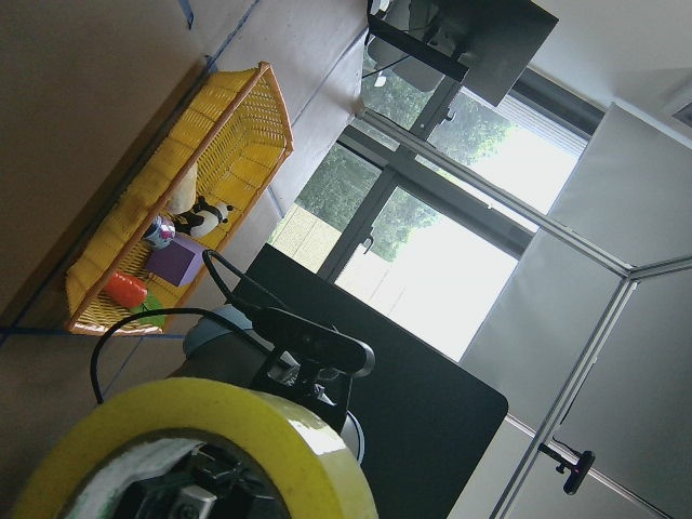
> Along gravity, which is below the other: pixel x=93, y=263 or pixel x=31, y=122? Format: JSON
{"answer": "pixel x=31, y=122"}
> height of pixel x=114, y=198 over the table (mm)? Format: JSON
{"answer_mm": 0}
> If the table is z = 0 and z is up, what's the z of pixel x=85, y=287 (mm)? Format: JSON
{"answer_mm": 45}
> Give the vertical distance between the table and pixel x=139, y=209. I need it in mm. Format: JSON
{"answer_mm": 39}
